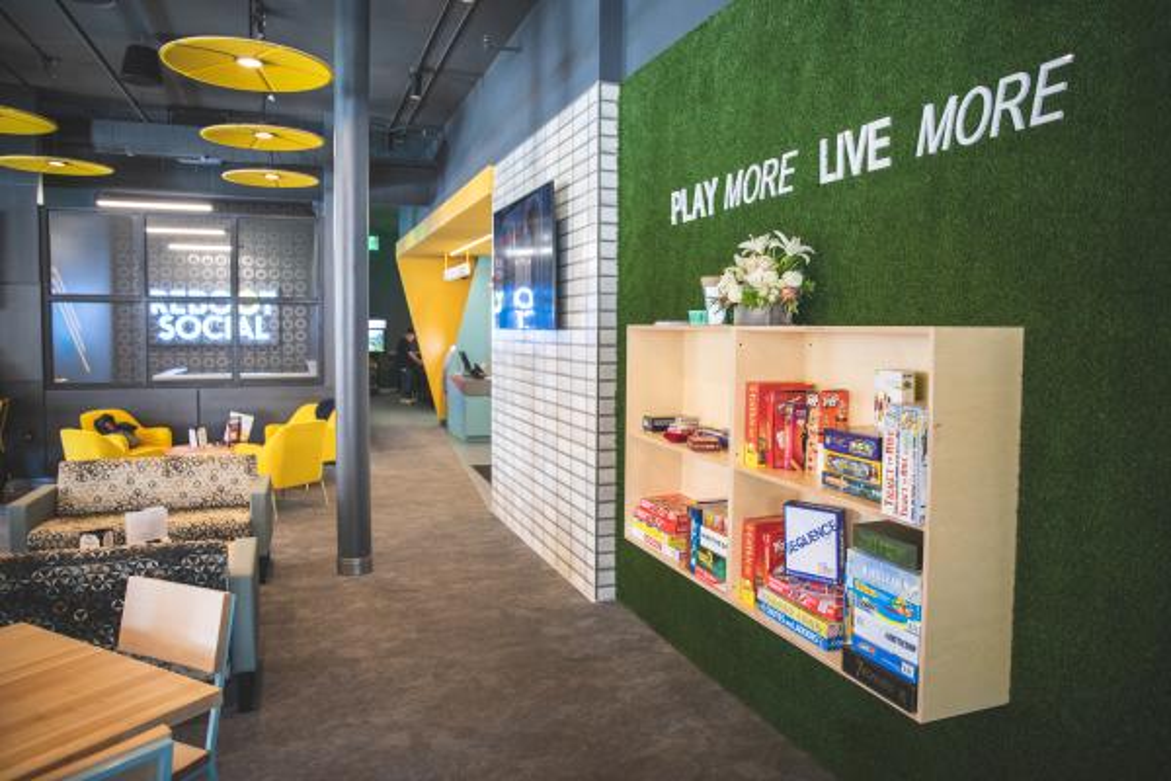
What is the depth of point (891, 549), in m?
2.484
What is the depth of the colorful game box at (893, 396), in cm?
246.5
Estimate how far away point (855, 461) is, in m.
2.563
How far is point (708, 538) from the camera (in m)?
3.467
